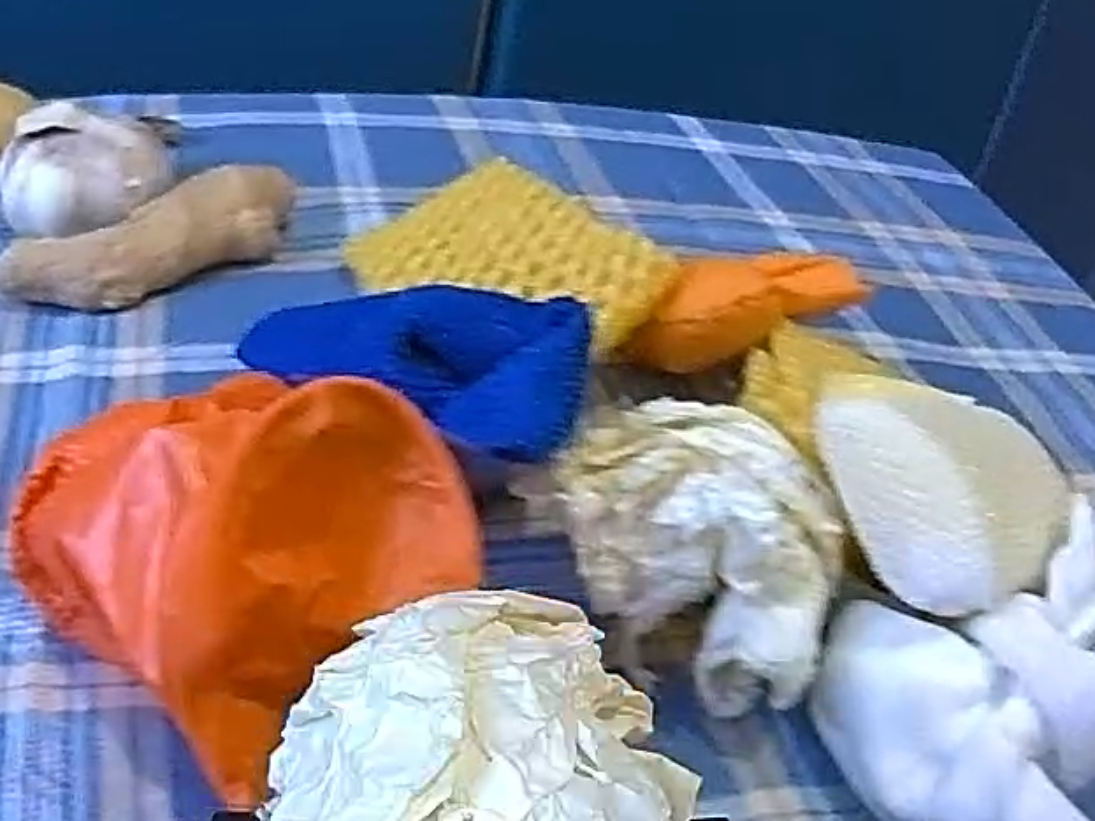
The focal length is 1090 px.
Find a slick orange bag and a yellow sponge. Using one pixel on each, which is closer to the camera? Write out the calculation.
Slick orange bag: at (218, 538), depth ≈ 16.0 cm
Yellow sponge: at (501, 229), depth ≈ 27.9 cm
Comparison: 16.0 < 27.9
Closer to the camera: slick orange bag
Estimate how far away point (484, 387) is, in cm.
19.5
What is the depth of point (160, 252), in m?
0.280
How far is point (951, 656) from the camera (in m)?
0.186
